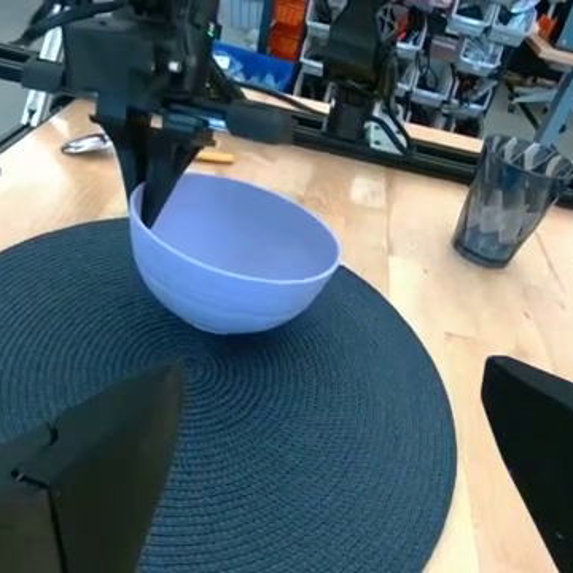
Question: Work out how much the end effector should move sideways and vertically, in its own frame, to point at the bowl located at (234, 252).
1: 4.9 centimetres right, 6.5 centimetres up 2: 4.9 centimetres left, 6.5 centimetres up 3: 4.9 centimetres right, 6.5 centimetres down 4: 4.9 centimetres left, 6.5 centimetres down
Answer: 4

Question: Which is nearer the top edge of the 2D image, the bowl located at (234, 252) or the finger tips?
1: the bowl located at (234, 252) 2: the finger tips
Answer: 1

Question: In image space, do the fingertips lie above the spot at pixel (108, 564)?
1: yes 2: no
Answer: 1

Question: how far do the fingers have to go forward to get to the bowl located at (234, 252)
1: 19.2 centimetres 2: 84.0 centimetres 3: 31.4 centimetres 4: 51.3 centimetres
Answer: 3

